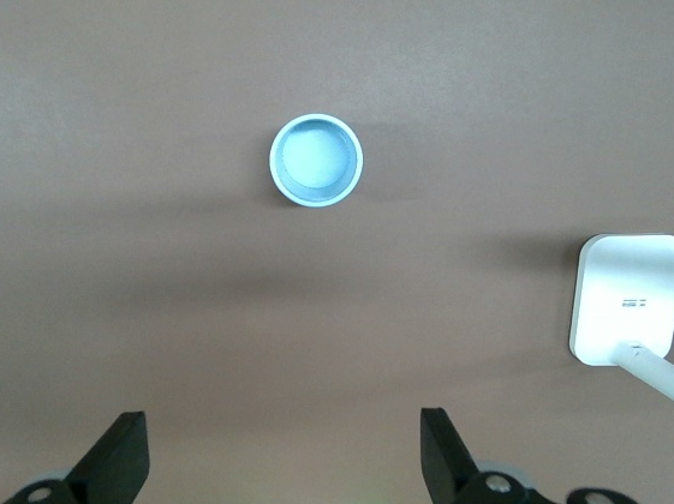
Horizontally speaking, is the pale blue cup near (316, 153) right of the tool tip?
Yep
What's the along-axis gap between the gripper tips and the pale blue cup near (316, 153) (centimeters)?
Around 38.9 cm forward.
